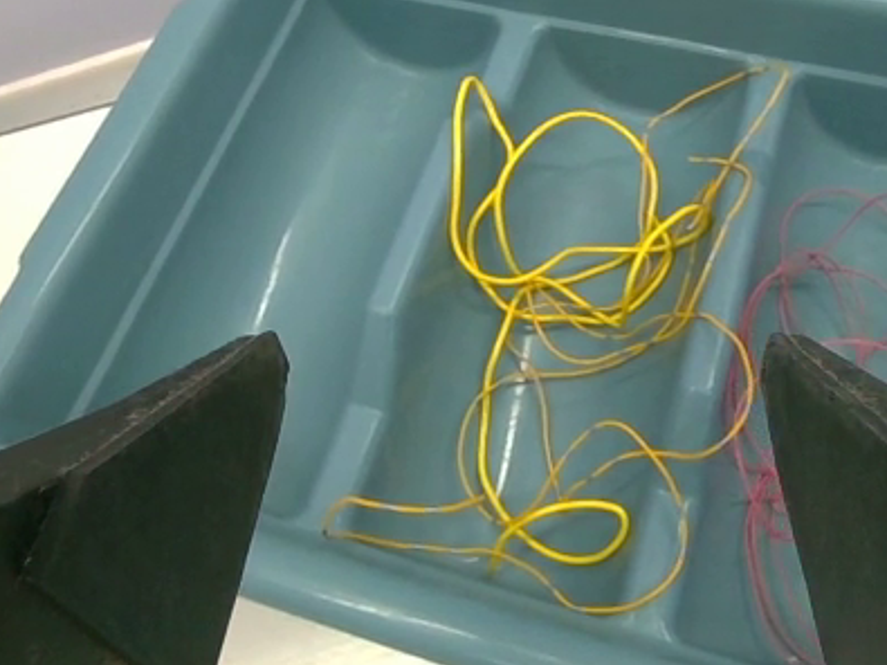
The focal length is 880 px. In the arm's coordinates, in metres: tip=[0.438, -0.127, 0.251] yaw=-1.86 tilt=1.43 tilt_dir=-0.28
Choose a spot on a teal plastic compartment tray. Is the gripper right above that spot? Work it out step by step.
Teal plastic compartment tray: at (263, 180)
Going straight down, the gripper lands at: (586, 580)
Error right in the image ≈ -0.147 m
Error up in the image ≈ 0.181 m
Image right, in the arm's axes = (cos(yaw), sin(yaw)) = (cos(-1.86), sin(-1.86)) = (-0.285, -0.958)
Image up, in the arm's axes = (-sin(yaw), cos(yaw)) = (0.958, -0.285)
Move = error right × image right + error up × image up = -0.147 × (-0.285, -0.958) + 0.181 × (0.958, -0.285) = (0.215, 0.089) m
New position = tip + move = (0.438, -0.127) + (0.215, 0.089) = (0.653, -0.038) m
Distance to move = √(0.215² + 0.089²) = 0.233 m
Lined up (within 0.02 m)? 0.233 ≥ 0.02, so no
